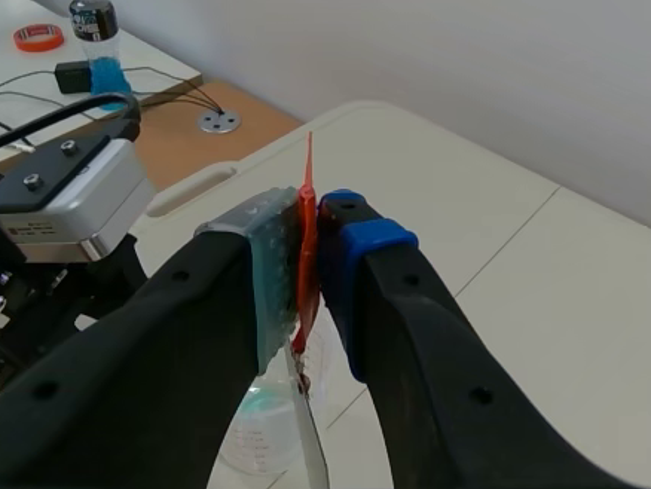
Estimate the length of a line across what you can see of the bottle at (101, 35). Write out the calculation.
Physical size ≈ 6.0 cm
Endpoints: (81, 40), (117, 32)
Size in the image = √((117 - 81)² + (40 - 32)²) = 37 px
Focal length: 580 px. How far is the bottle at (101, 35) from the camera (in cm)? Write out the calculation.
Distance = focal length · physical size / size in the image = 580 · 6.0 / 37 = 94.1 cm
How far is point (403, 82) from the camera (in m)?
0.865
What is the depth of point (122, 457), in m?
0.068
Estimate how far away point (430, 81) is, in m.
0.831
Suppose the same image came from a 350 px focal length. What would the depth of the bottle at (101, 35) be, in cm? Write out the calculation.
Distance = focal length · physical size / size in the image = 350 · 6.0 / 37 = 56.8 cm
